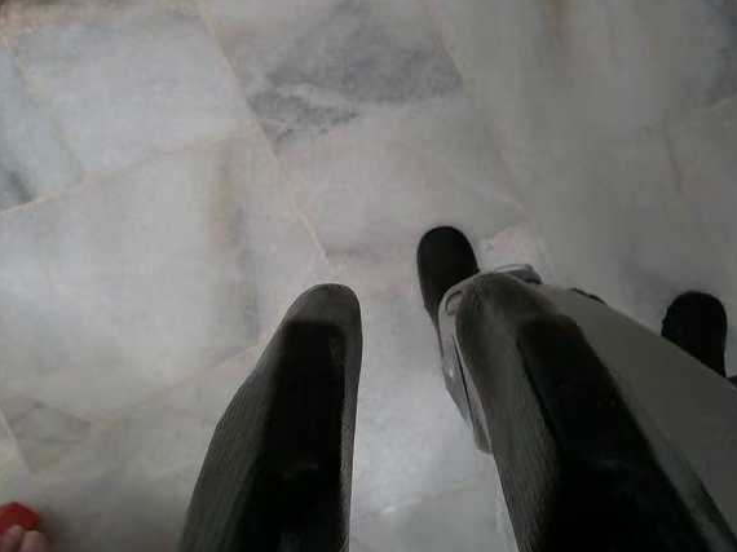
Operator: What's the z-distance of point [706, 51] from the camera? Tell me briefly.
Robot: The distance from the camera to point [706, 51] is 629 mm.
Operator: What's the z-distance of the pale marble floor located at [150, 149] from the camera? Tell me briefly.
Robot: The distance from the camera to the pale marble floor located at [150, 149] is 668 mm.
Operator: What's the z-distance of point [702, 145] from the camera? Tell me briefly.
Robot: The distance from the camera to point [702, 145] is 634 mm.
